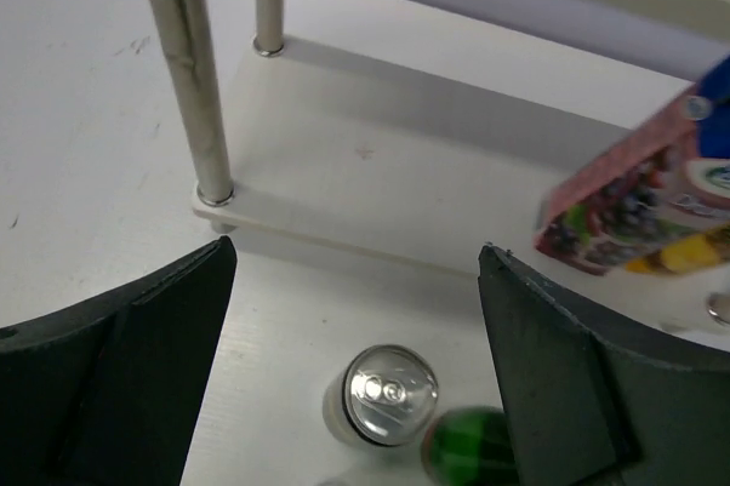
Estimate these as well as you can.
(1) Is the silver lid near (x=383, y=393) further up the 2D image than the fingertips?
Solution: No.
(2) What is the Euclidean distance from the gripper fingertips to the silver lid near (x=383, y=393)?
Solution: 150 mm.
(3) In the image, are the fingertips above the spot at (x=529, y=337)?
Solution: Yes.
